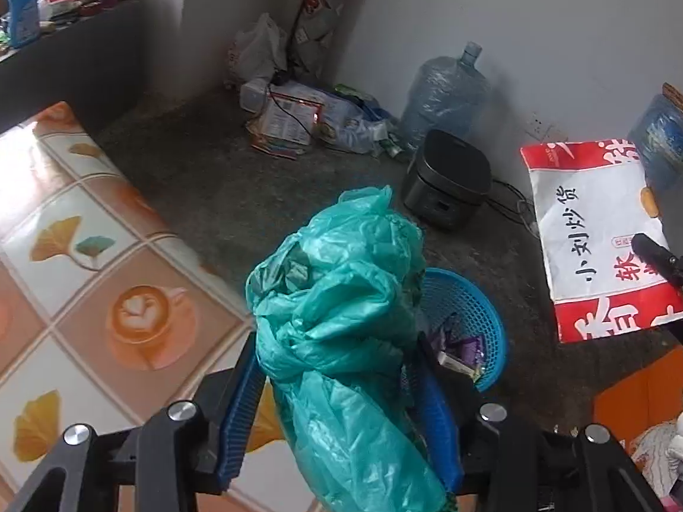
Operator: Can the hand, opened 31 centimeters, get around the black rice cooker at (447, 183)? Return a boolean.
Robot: True
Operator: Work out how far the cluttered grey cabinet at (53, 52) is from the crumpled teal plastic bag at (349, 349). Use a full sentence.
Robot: The crumpled teal plastic bag at (349, 349) lies at a distance from the cluttered grey cabinet at (53, 52) of about 1019 millimeters.
